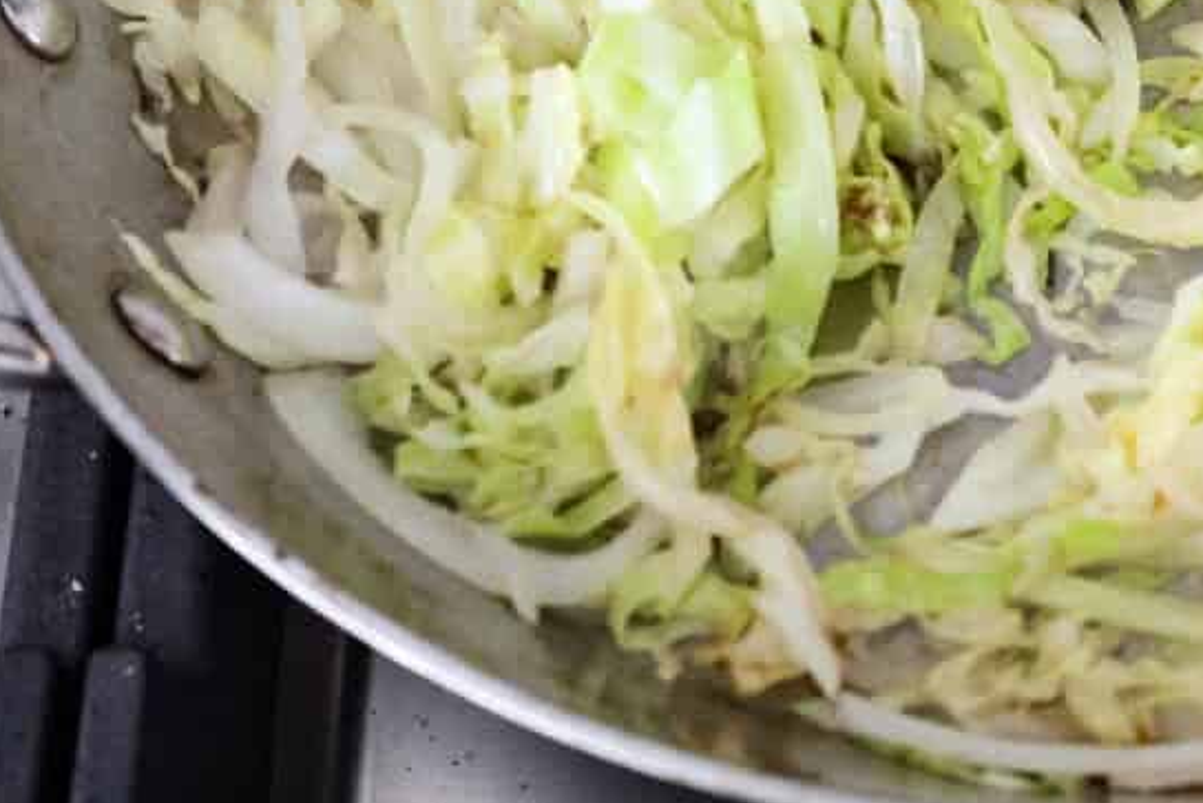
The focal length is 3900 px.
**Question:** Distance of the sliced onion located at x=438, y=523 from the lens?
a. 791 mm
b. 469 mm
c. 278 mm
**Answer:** b. 469 mm

